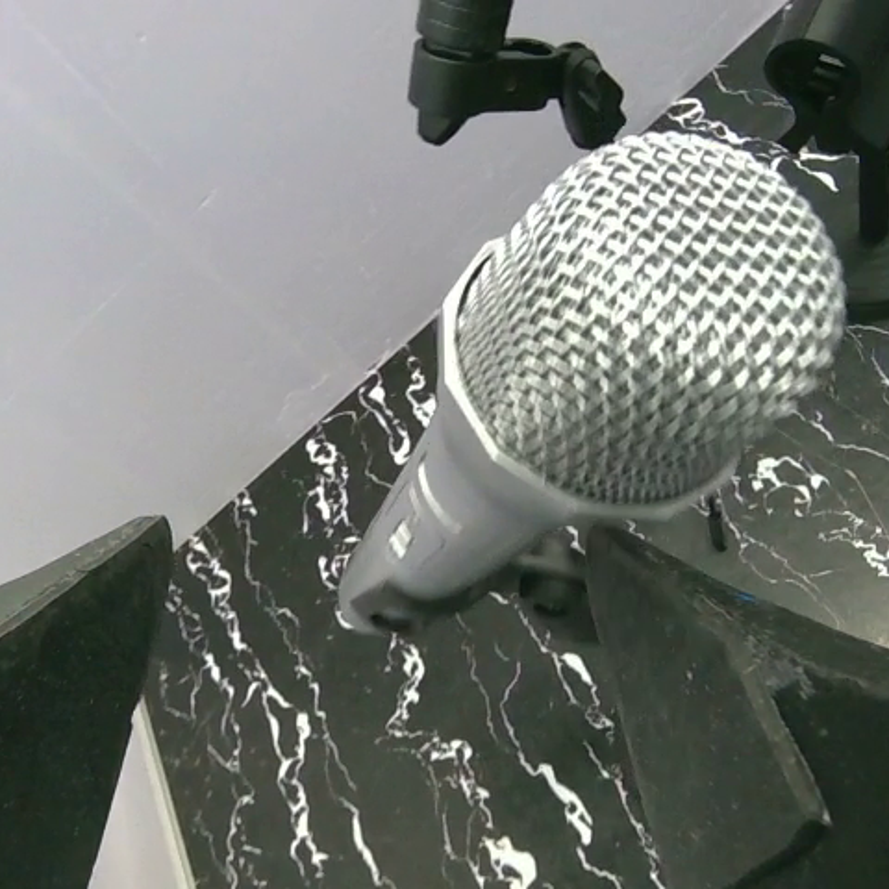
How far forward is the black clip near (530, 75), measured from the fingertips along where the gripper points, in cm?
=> 19
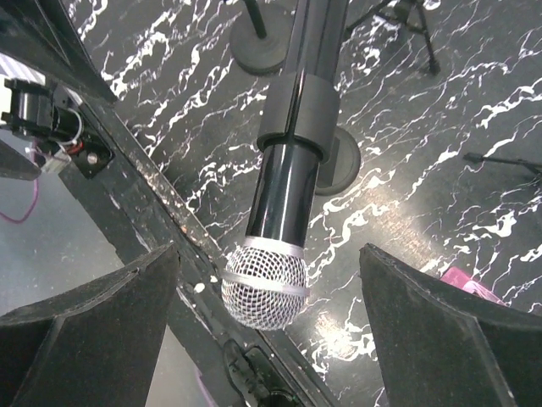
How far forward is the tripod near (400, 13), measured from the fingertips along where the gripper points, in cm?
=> 39
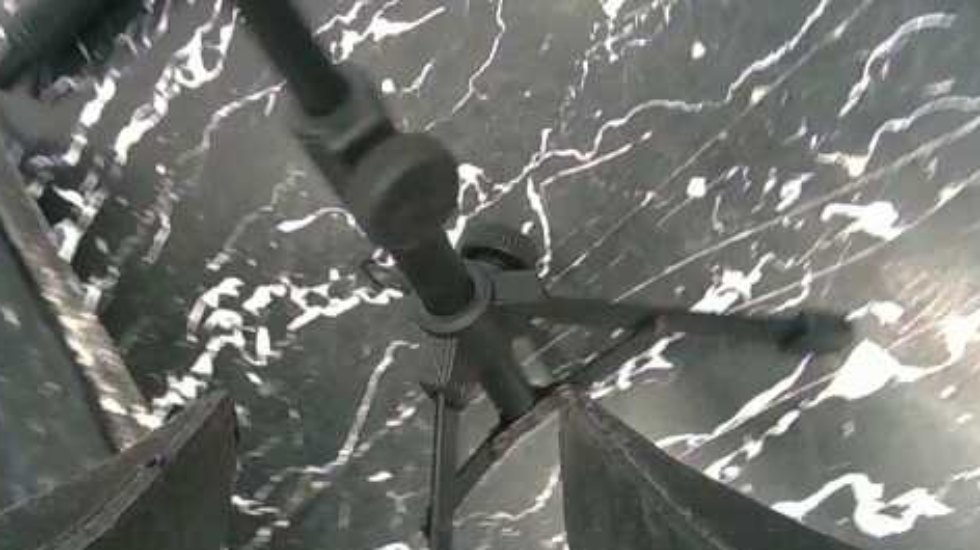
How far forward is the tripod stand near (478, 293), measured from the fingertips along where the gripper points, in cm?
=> 6
